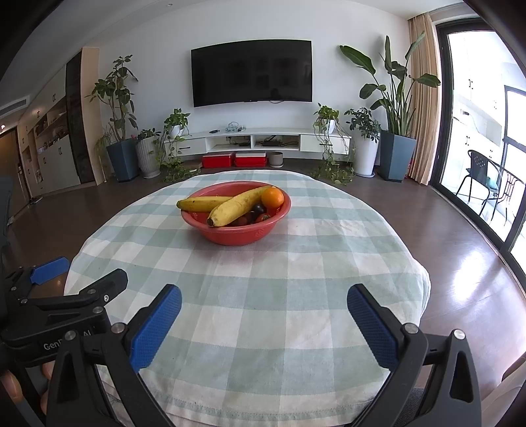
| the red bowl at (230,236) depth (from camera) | 29.6 centimeters |
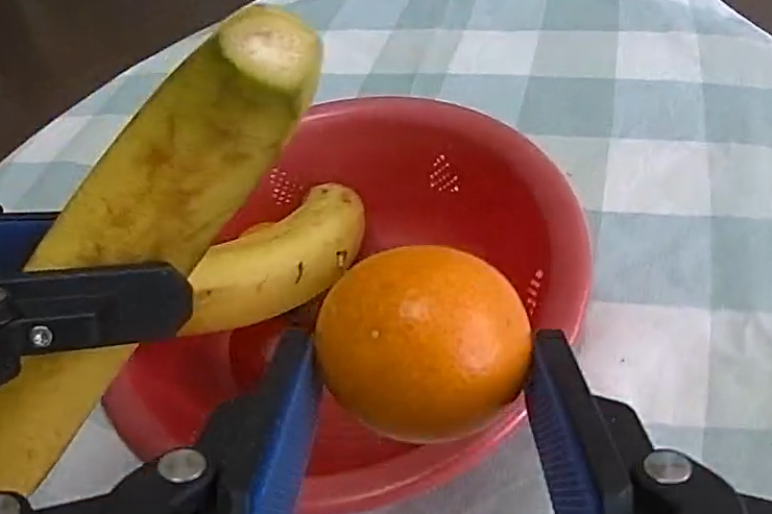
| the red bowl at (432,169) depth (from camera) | 29.0 centimeters |
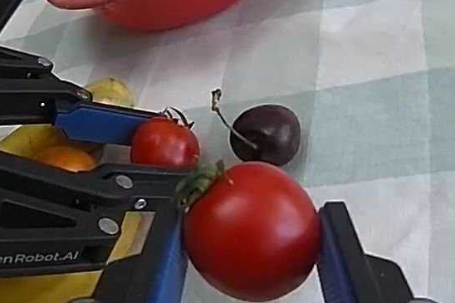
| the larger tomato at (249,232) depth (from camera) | 10.4 centimeters |
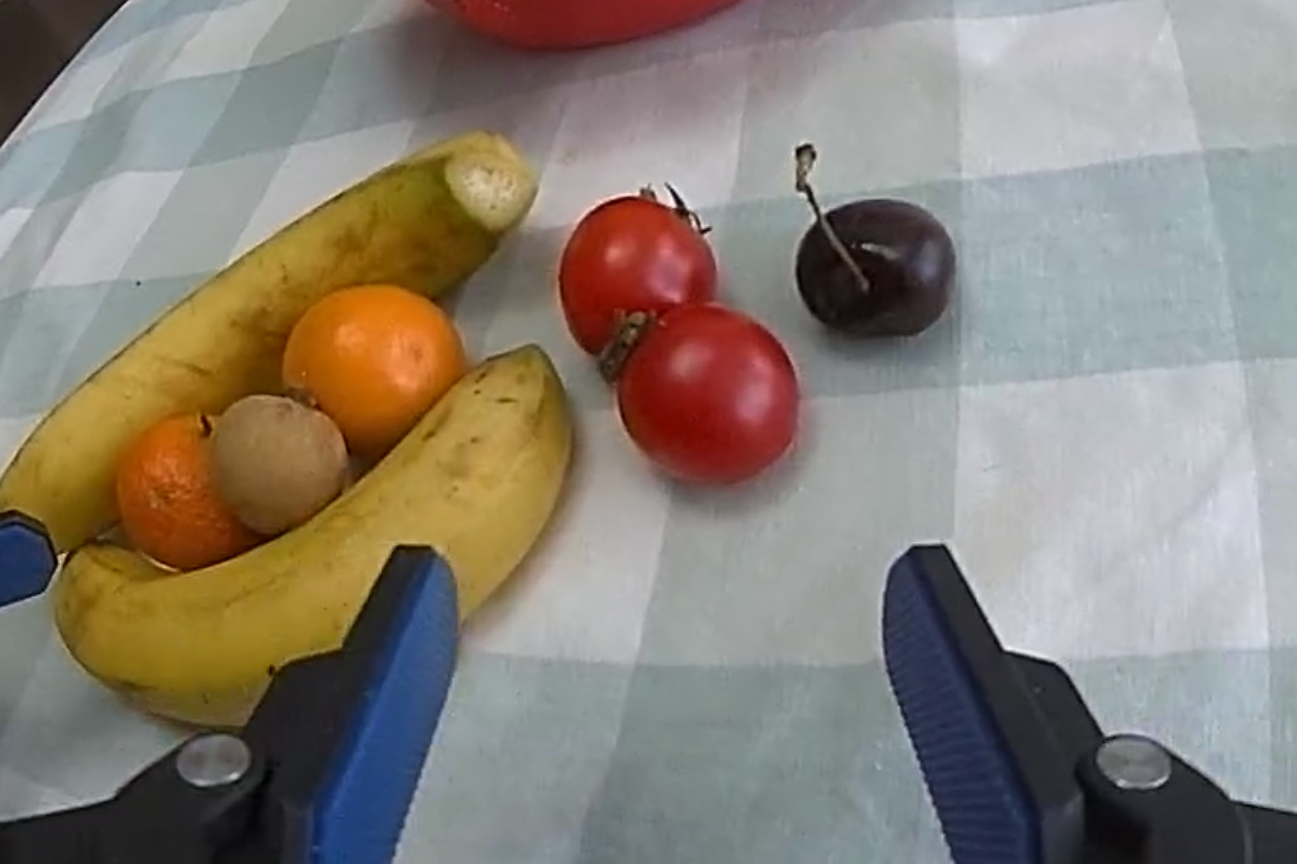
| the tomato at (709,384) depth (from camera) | 16.9 centimeters |
